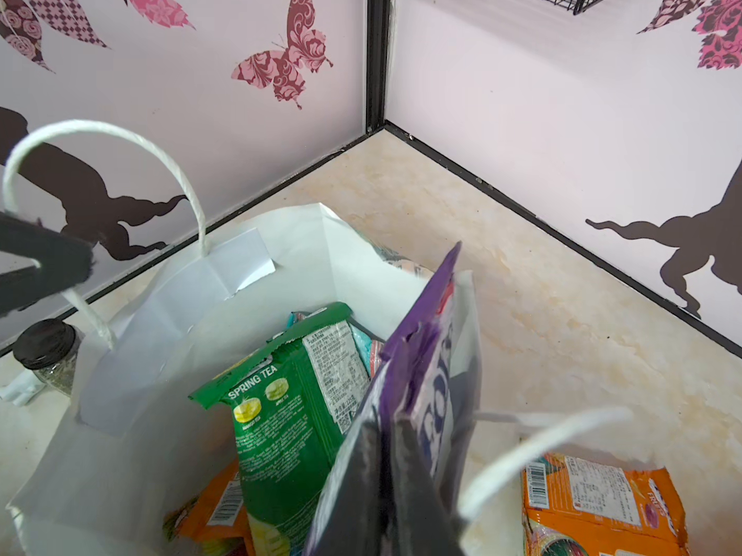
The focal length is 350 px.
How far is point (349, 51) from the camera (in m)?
0.650
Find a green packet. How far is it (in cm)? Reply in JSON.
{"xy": [295, 389], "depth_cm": 25.0}
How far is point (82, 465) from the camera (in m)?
0.167
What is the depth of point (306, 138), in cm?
68.6
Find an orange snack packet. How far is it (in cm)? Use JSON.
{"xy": [602, 515], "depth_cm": 33.0}
